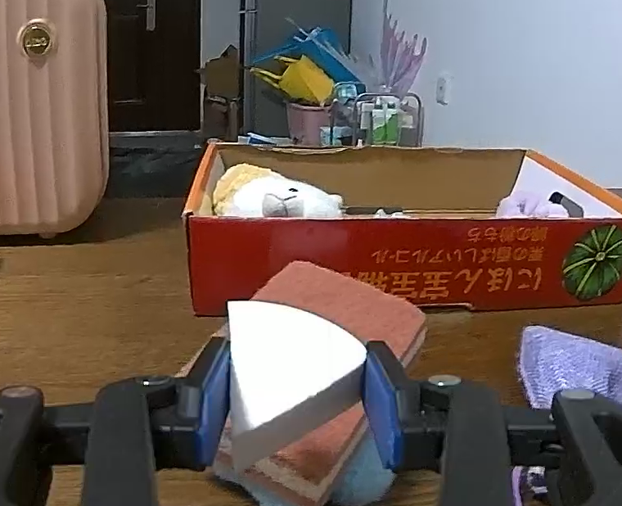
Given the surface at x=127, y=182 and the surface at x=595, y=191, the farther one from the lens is the surface at x=127, y=182.
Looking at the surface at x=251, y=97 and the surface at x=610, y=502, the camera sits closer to the surface at x=610, y=502.
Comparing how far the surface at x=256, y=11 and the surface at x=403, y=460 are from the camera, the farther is the surface at x=256, y=11.
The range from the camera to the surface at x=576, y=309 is 0.422 m.
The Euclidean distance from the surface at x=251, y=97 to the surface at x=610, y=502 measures 3.092 m.
